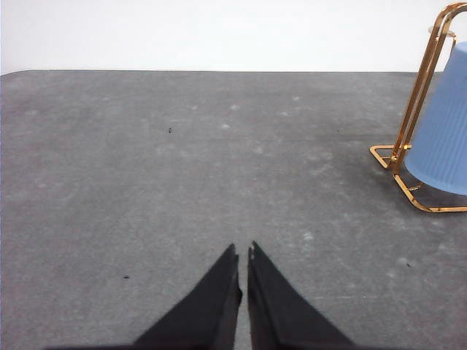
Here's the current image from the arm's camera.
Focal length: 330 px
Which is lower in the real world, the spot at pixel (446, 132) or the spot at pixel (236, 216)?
The spot at pixel (236, 216).
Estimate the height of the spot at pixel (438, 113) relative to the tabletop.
4 inches.
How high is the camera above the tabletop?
8 inches.
